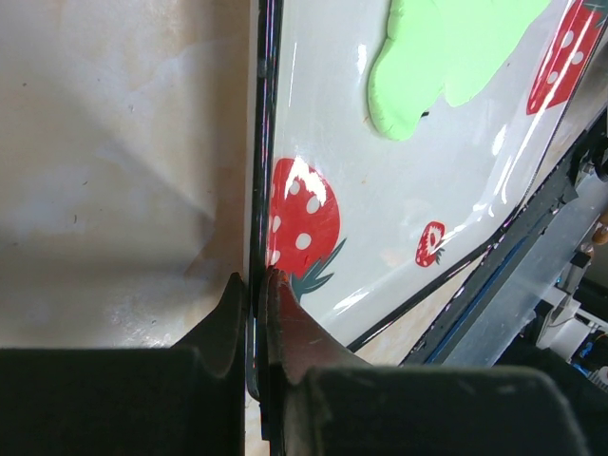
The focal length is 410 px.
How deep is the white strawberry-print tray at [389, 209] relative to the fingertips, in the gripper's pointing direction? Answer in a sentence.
Along the gripper's pointing direction, the white strawberry-print tray at [389, 209] lies ahead of the fingertips by 0.058 m.
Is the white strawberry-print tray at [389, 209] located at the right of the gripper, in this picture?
yes
